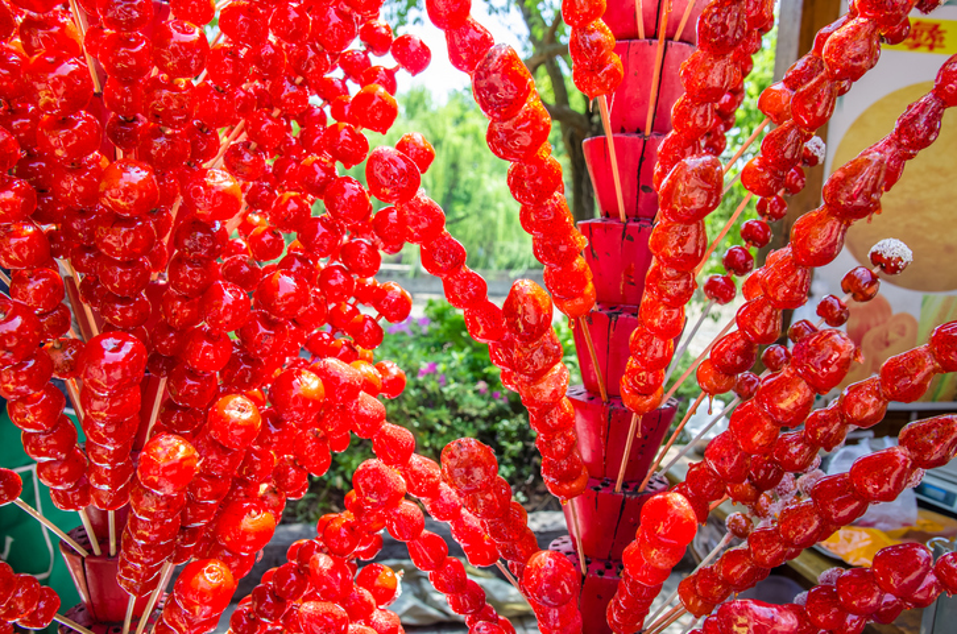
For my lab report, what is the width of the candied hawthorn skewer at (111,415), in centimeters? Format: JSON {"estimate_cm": 3.2}
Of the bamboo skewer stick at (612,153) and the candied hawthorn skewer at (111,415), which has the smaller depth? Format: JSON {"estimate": "candied hawthorn skewer"}
